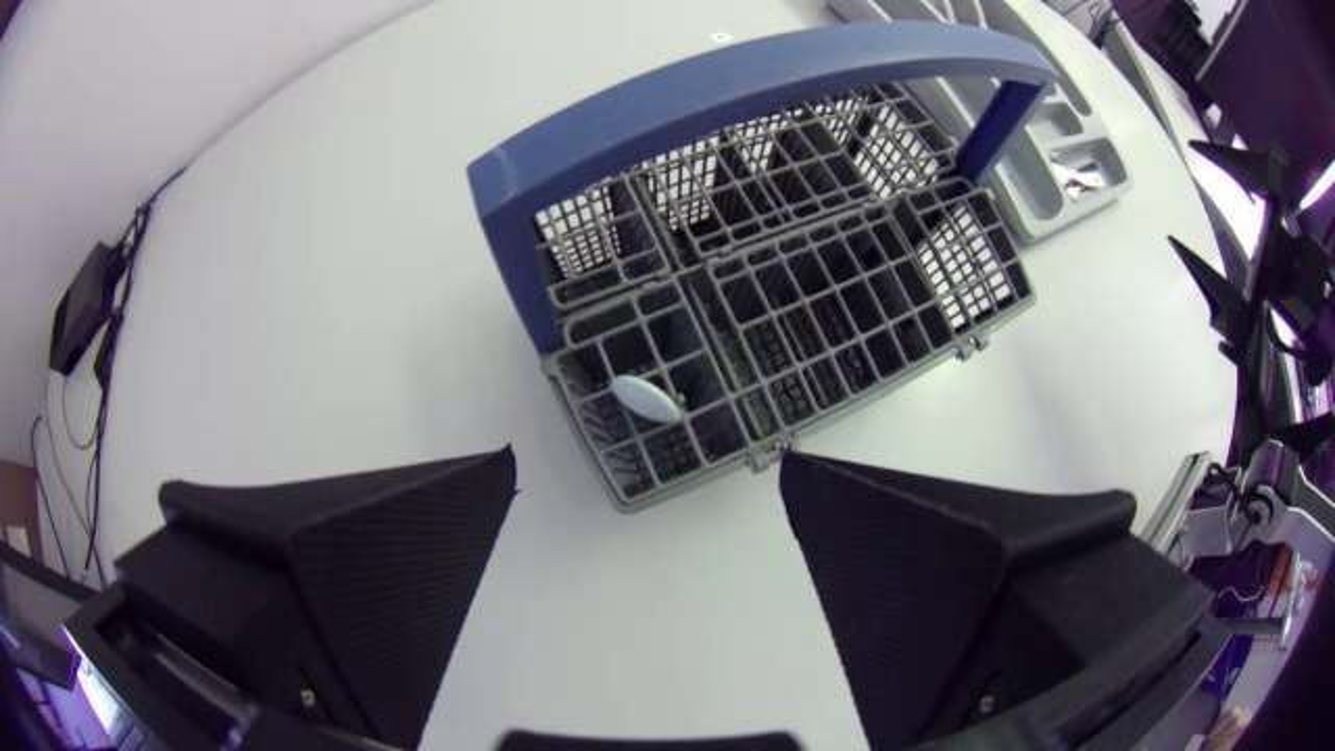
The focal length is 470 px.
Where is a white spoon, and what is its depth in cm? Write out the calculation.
Pixel: (649, 391)
Edges: (611, 380), (683, 417)
Size in pixels = sqrt((683 - 611)^2 + (417 - 380)^2) = 81 px
True size: about 2.6 cm
Depth = focal length * true size / size in pixels = 470 * 2.6 / 81 = 15.1 cm
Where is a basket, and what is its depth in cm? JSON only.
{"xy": [835, 293], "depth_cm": 17.1}
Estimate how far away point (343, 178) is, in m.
0.350
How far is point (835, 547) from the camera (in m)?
0.079
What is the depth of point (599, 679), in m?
0.234
